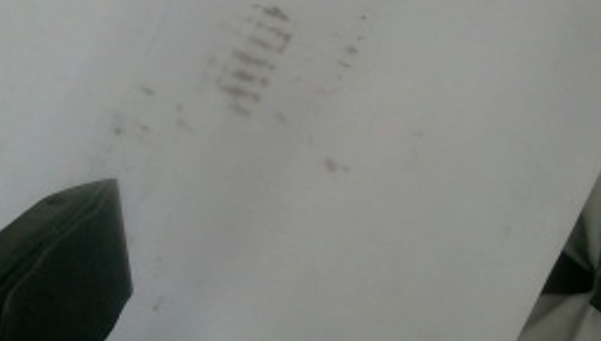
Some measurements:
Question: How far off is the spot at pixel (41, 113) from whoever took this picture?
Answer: About 33.1 cm.

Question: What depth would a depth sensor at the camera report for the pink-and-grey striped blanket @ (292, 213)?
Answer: Not found.

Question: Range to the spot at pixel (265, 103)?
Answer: About 33.4 cm.

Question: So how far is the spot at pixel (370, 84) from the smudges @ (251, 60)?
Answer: About 7.8 cm.

